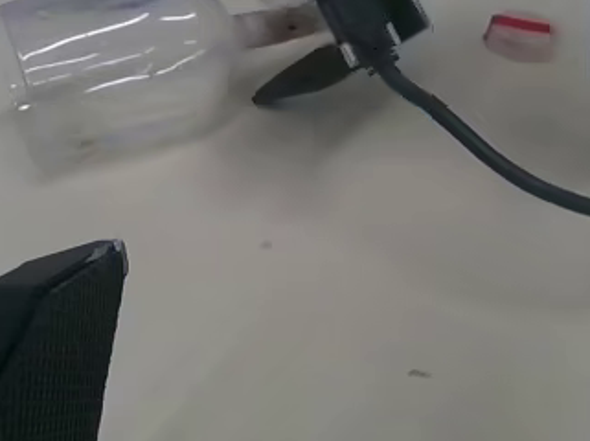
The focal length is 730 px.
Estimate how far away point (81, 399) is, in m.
0.084
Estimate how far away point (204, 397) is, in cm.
22.0
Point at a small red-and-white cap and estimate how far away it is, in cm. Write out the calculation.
Pixel: (521, 30)
Opposite edges: (484, 37), (555, 37)
Size in pixels = 555 − 484 = 71 px
Actual size ≈ 4.0 cm
Distance from the camera = focal length × actual size ÷ size in pixels = 730 × 4.0 ÷ 71 = 41.1 cm
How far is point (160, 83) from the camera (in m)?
0.293
